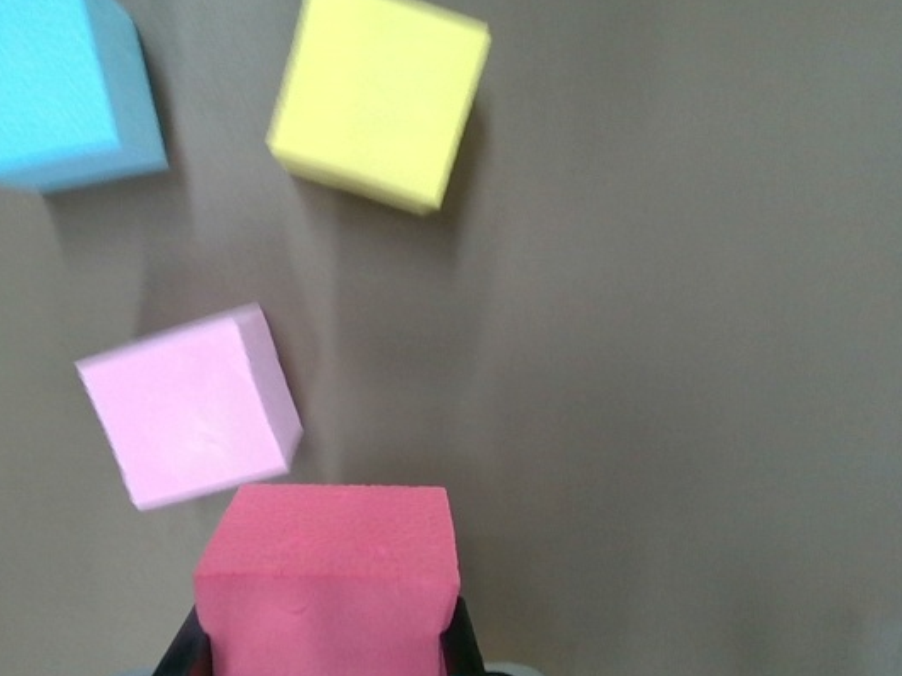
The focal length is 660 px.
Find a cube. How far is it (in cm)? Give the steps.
Position in the image: (386, 65)
Endpoints: (287, 66), (465, 120)
Size in the image = √((465 - 287)² + (120 - 66)²) = 186 px
Physical size ≈ 6.3 cm
Distance = focal length · physical size / size in the image = 660 · 6.3 / 186 = 22.4 cm
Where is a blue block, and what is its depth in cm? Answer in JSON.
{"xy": [31, 65], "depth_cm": 22.4}
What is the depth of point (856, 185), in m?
0.29
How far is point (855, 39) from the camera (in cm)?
27.6
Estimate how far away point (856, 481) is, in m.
0.32
